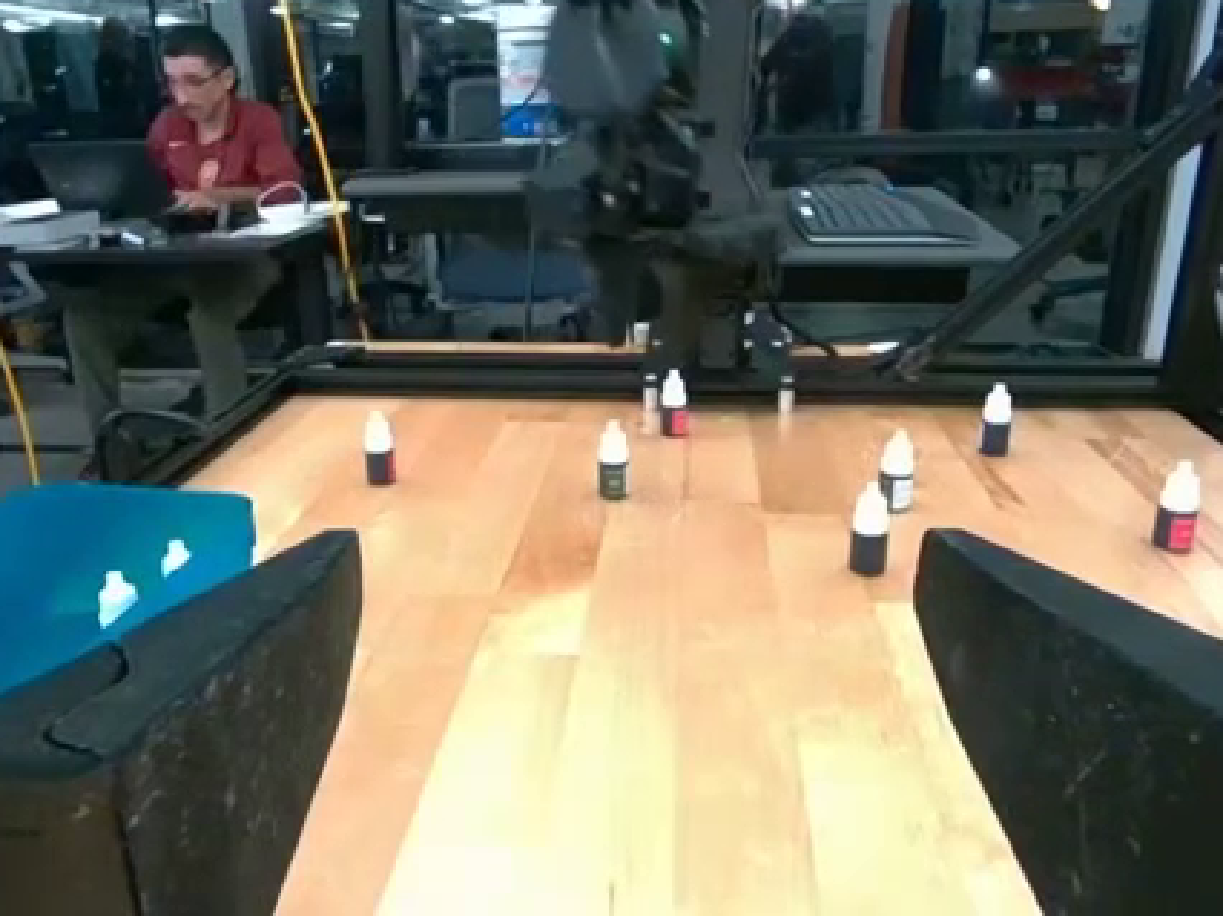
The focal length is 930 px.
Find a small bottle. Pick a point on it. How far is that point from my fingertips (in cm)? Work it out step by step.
Where the fingertips would meet: at (651, 570), depth ~ 11.0 cm
Small bottle: at (1178, 503), depth ~ 49.7 cm
Ahead = object depth - fingertip depth = 49.7 - 11.0 = 38.7 cm
Right of the fingertips ~ 32.1 cm
Down from the fingertips ~ 3.3 cm
Straight-line distance = sqrt(ahead**2 + right**2 + down**2) = sqrt(38.7**2 + 32.1**2 + 3.3**2) = 50.4 cm
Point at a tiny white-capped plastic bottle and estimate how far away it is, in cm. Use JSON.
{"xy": [897, 455], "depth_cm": 55.6}
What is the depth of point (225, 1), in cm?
301.1
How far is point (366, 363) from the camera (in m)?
0.84
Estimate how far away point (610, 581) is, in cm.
48.8
